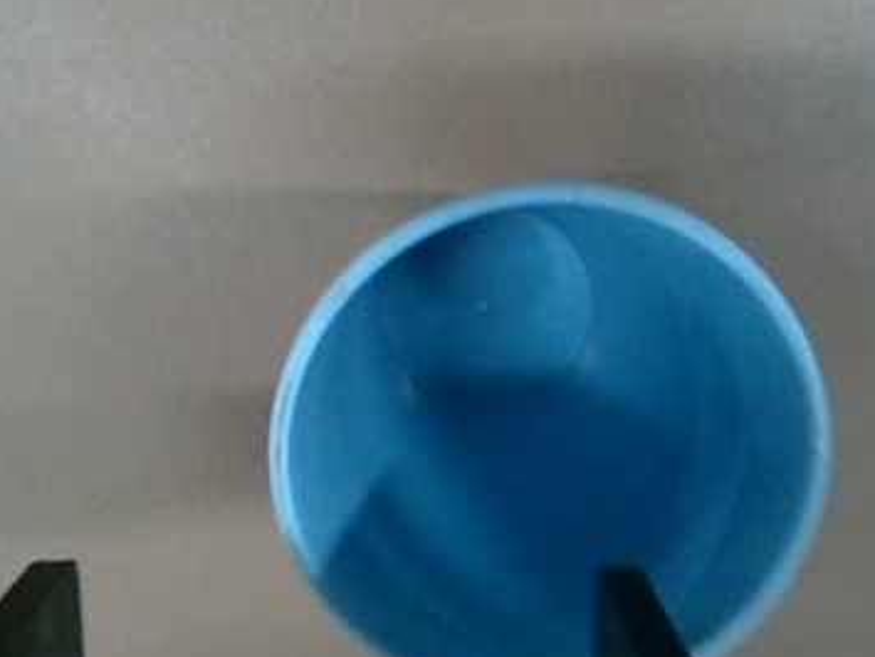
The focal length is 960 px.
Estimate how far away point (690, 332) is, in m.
0.192
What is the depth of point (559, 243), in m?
0.226
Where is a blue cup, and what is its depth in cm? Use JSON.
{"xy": [549, 386], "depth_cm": 23.2}
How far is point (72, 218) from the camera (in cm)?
23.0
